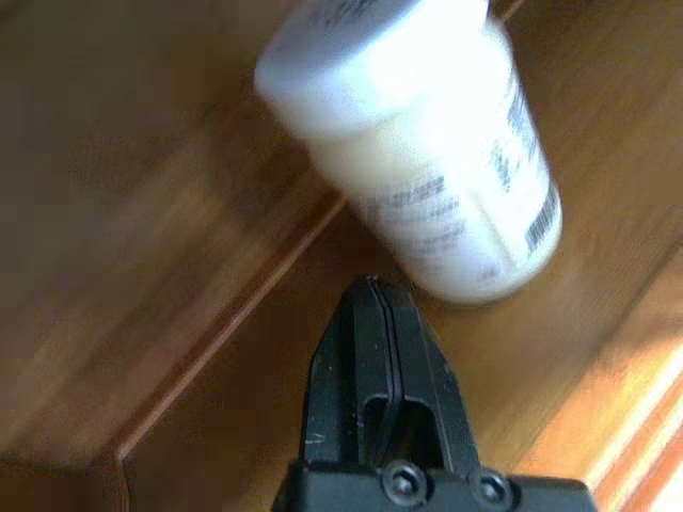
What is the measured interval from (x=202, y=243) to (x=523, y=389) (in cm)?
13.1

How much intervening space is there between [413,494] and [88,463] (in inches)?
8.10

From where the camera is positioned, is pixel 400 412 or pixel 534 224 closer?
pixel 400 412

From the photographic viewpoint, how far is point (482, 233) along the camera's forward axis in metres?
0.11

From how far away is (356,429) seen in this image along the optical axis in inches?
2.72

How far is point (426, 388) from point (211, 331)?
0.14 m

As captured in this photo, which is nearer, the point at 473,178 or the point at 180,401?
the point at 473,178

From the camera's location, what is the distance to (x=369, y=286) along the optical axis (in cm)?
10.0

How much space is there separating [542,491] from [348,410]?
0.105 feet

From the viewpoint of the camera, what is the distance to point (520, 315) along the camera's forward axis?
132 millimetres

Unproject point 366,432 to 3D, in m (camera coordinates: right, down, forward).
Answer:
(0.004, 0.030, 0.072)

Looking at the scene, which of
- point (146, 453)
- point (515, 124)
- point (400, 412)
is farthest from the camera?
point (146, 453)

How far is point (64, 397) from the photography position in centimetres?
18.1

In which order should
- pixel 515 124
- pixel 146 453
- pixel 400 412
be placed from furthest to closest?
pixel 146 453, pixel 515 124, pixel 400 412

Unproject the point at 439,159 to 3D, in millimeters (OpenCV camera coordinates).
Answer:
(22, -22, 94)

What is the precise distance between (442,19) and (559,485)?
82mm

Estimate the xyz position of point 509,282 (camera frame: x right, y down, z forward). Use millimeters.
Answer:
(51, 7, 127)

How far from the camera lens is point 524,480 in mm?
63

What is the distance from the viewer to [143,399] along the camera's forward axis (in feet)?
0.64

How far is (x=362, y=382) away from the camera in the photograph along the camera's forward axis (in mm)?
73

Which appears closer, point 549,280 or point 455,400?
point 455,400

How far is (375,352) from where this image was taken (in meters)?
0.08

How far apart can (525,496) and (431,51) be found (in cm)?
7.8
